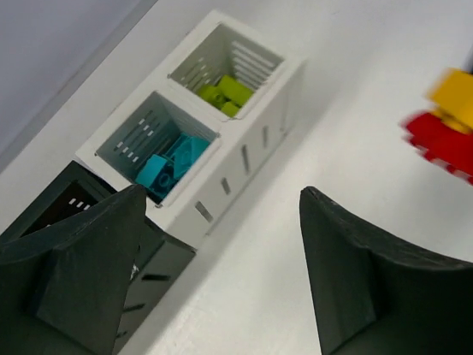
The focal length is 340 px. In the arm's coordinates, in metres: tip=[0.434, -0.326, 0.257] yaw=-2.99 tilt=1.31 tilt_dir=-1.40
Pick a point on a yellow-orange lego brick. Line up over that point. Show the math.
Yellow-orange lego brick: at (471, 103)
Spot straight below the gripper: (242, 259)
Error right in the picture ≈ 0.117 m
Error up in the picture ≈ 0.040 m
Picture right, in the arm's axes = (cos(yaw), sin(yaw)) = (cos(-2.99), sin(-2.99)) = (-0.989, -0.151)
Picture up, in the arm's axes = (-sin(yaw), cos(yaw)) = (0.151, -0.989)
Move = error right * picture right + error up * picture up = 0.117 * (-0.989, -0.151) + 0.040 * (0.151, -0.989) = (-0.110, -0.057) m
Goal = tip + move = (0.434, -0.326) + (-0.110, -0.057) = (0.324, -0.383) m
Distance to move = sqrt((-0.110)^2 + (-0.057)^2) = 0.124 m
Lined up before moving (within 0.02 m)? 0.124 >= 0.02, so no
